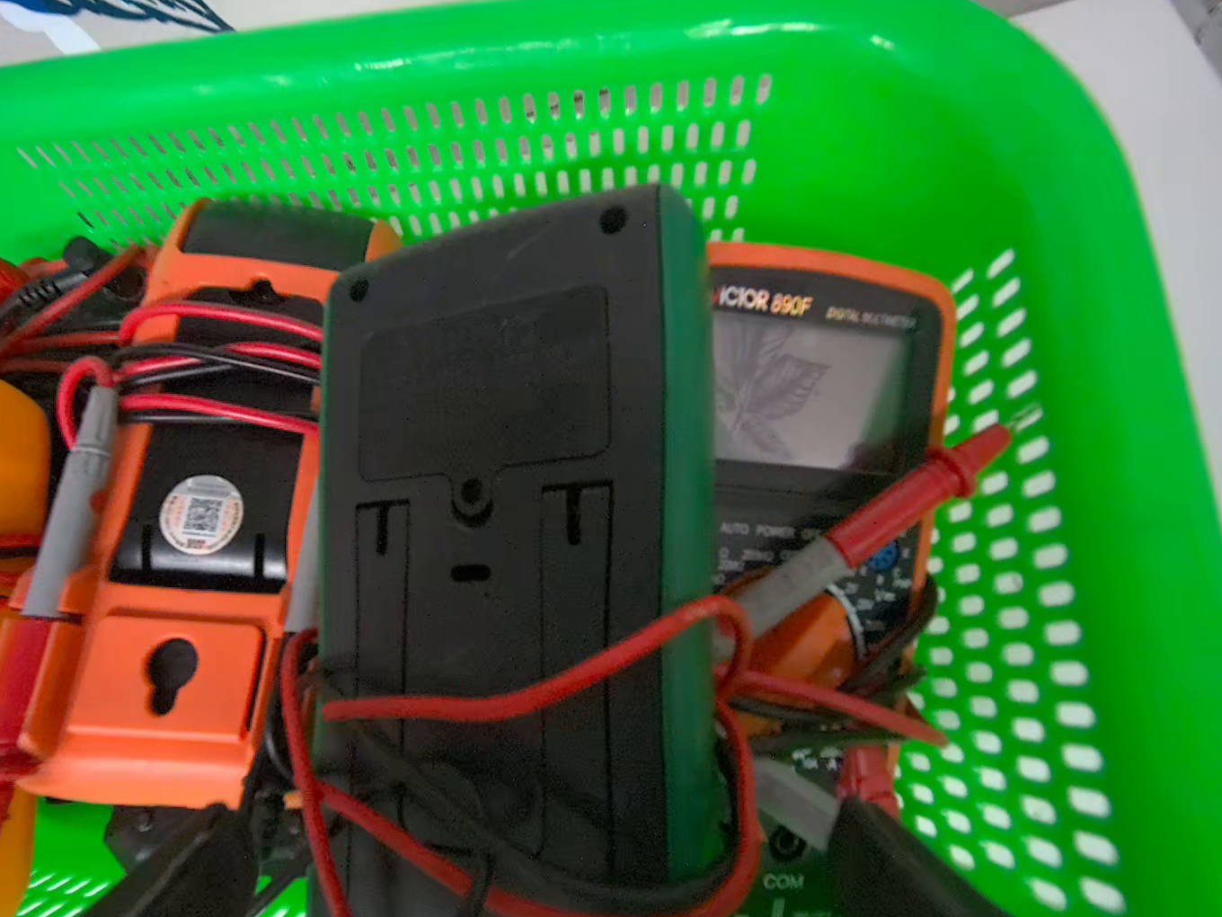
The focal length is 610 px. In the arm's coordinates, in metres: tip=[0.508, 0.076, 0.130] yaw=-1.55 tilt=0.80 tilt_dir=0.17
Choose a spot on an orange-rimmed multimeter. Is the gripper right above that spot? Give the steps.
Orange-rimmed multimeter: at (819, 401)
Where the gripper would land: (541, 828)
Gap right in the image ~ 0.062 m
Gap up in the image ~ 0.082 m
Image right, in the arm's axes = (cos(yaw), sin(yaw)) = (cos(-1.55), sin(-1.55)) = (0.021, -1.000)
Image up, in the arm's axes = (-sin(yaw), cos(yaw)) = (1.000, 0.021)
Move = gap right * image right + gap up * image up = 0.062 * (0.021, -1.000) + 0.082 * (1.000, 0.021) = (0.083, -0.060) m
Goal = tip + move = (0.508, 0.076) + (0.083, -0.060) = (0.591, 0.016) m
Length of the move = sqrt(0.083**2 + (-0.060)**2) = 0.102 m
Lined up (within 0.02 m)? 0.102 >= 0.02, so no
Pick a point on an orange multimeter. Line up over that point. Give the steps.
Orange multimeter: at (173, 681)
Where the gripper would land: (541, 828)
Gap right in the image ~ -0.094 m
Gap up in the image ~ 0.022 m
Image right, in the arm's axes = (cos(yaw), sin(yaw)) = (cos(-1.55), sin(-1.55)) = (0.021, -1.000)
Image up, in the arm's axes = (-sin(yaw), cos(yaw)) = (1.000, 0.021)
Move = gap right * image right + gap up * image up = -0.094 * (0.021, -1.000) + 0.022 * (1.000, 0.021) = (0.020, 0.094) m
Goal = tip + move = (0.508, 0.076) + (0.020, 0.094) = (0.528, 0.170) m
Length of the move = sqrt(0.020**2 + 0.094**2) = 0.096 m
Already lined up (within 0.02 m)? 0.096 >= 0.02, so no
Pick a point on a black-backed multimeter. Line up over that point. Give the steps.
Black-backed multimeter: at (509, 515)
Where the gripper would land: (541, 828)
Gap right in the image ~ -0.006 m
Gap up in the image ~ 0.049 m
Image right, in the arm's axes = (cos(yaw), sin(yaw)) = (cos(-1.55), sin(-1.55)) = (0.021, -1.000)
Image up, in the arm's axes = (-sin(yaw), cos(yaw)) = (1.000, 0.021)
Move = gap right * image right + gap up * image up = -0.006 * (0.021, -1.000) + 0.049 * (1.000, 0.021) = (0.049, 0.007) m
Goal = tip + move = (0.508, 0.076) + (0.049, 0.007) = (0.557, 0.083) m
Length of the move = sqrt(0.049**2 + 0.007**2) = 0.049 m
Already lined up (within 0.02 m)? 0.049 >= 0.02, so no
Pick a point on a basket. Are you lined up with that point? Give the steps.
Basket: at (509, 39)
Where the gripper would land: (541, 828)
Gap right in the image ~ -0.010 m
Gap up in the image ~ 0.176 m
Image right, in the arm's axes = (cos(yaw), sin(yaw)) = (cos(-1.55), sin(-1.55)) = (0.021, -1.000)
Image up, in the arm's axes = (-sin(yaw), cos(yaw)) = (1.000, 0.021)
Move = gap right * image right + gap up * image up = -0.010 * (0.021, -1.000) + 0.176 * (1.000, 0.021) = (0.176, 0.014) m
Goal = tip + move = (0.508, 0.076) + (0.176, 0.014) = (0.684, 0.090) m
Length of the move = sqrt(0.176**2 + 0.014**2) = 0.177 m
Lined up (within 0.02 m)? 0.177 >= 0.02, so no
